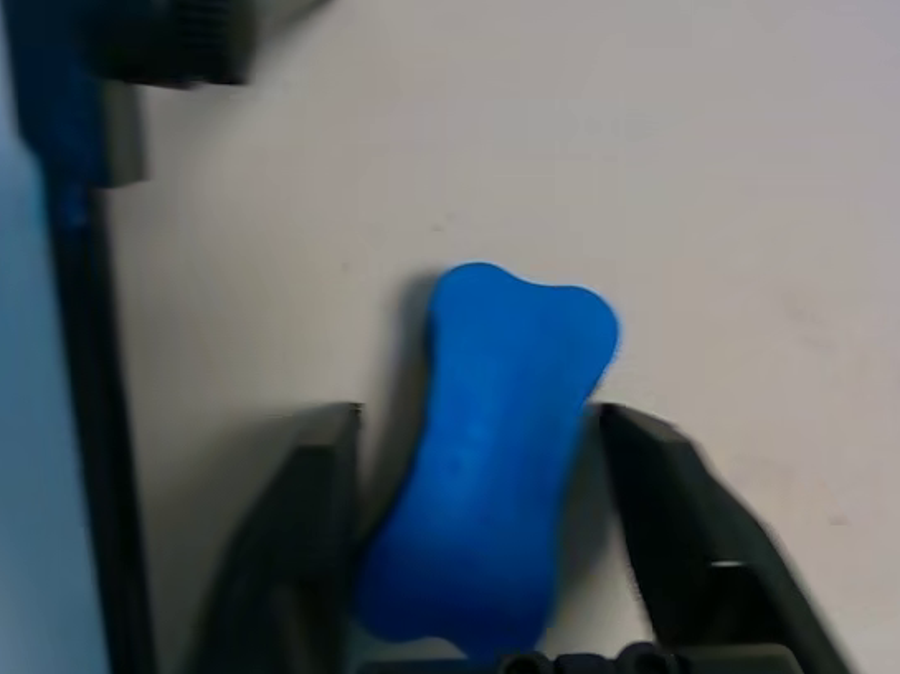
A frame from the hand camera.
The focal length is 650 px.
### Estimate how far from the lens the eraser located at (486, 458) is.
About 12.7 centimeters.

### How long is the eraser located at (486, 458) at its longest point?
About 7.1 centimeters.

